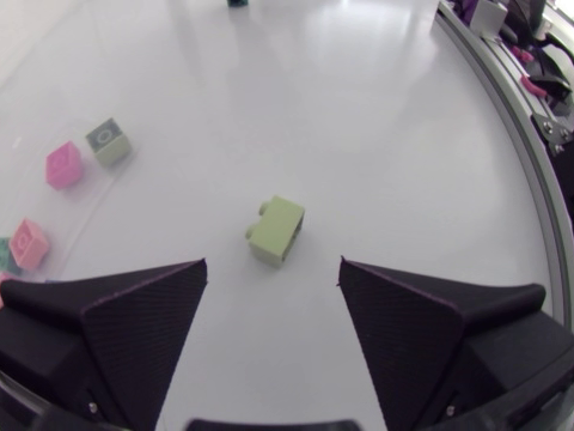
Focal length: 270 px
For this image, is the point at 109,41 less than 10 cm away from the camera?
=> No
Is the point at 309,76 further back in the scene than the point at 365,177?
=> Yes
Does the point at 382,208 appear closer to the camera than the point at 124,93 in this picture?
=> Yes
